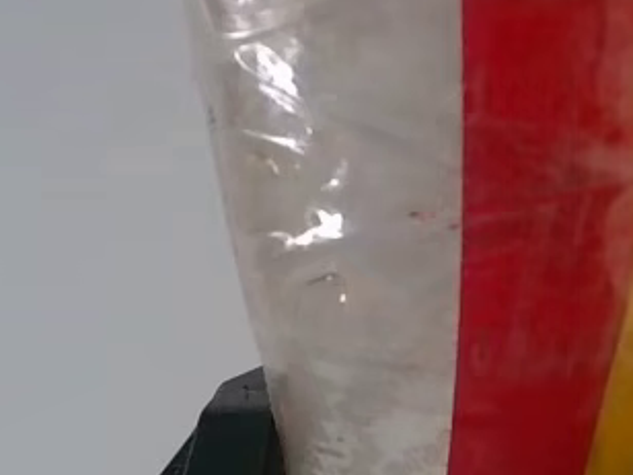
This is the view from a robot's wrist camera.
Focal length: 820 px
### The spot at pixel (282,327) is less than 36 millimeters from camera, true?
a) No b) Yes
a)

### Depth of the spot at pixel (457,412) from the viewer?
a) 64 millimeters b) 156 millimeters c) 100 millimeters
a)

### What depth would a depth sensor at the camera report for the spot at pixel (492,360)?
a) 33 millimeters b) 115 millimeters c) 18 millimeters d) 62 millimeters
d)

### I'd like the distance from the camera to the spot at pixel (270,336).
a) 48 millimeters b) 71 millimeters
b)

### The spot at pixel (543,274): more than 91 millimeters from the lens or not?
a) No b) Yes
a)

### Distance of the spot at pixel (401,342) from camera < 30 millimeters?
a) No b) Yes
a)

